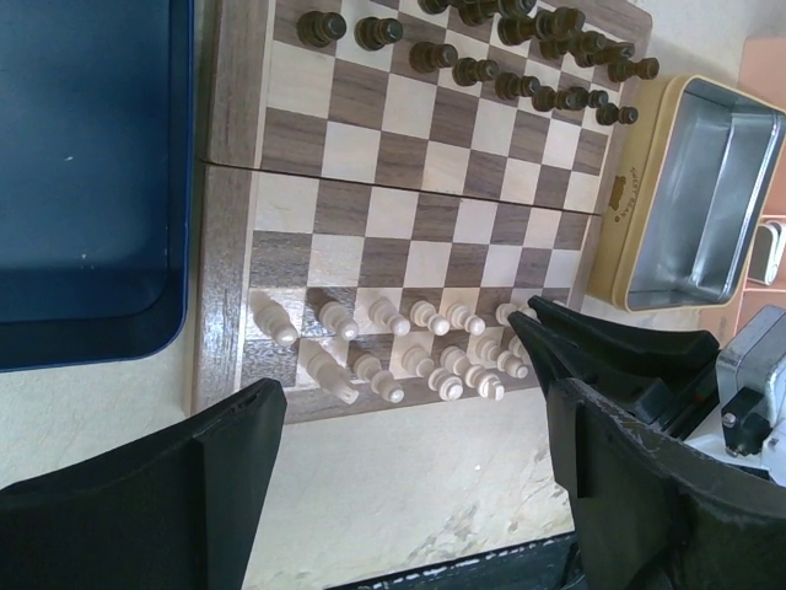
[INFO] sideways offset of the dark blue tray located at (57,76) from fingertips (inches): left 6.1
[INFO] the dark blue tray located at (57,76) depth (from camera) (inches): 8.5
